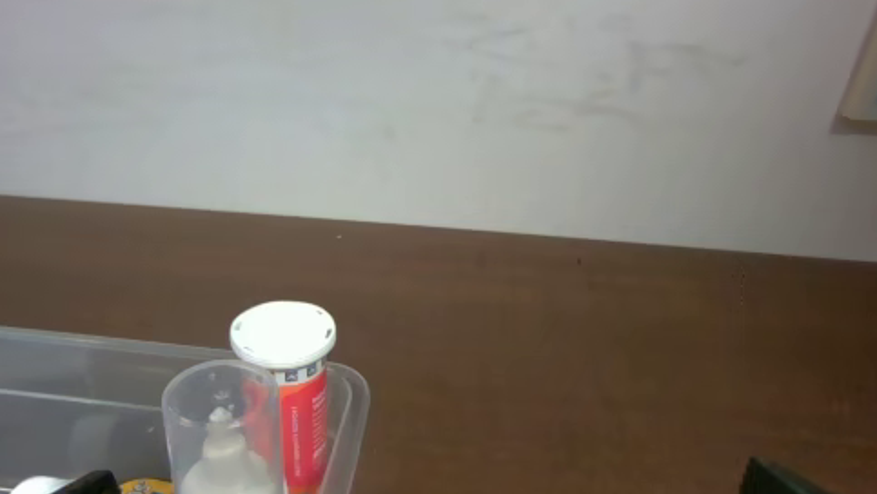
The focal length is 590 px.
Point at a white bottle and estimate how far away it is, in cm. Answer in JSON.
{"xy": [222, 416], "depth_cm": 15.3}
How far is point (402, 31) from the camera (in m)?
0.548
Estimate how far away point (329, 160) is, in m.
0.610
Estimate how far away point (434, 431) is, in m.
0.355
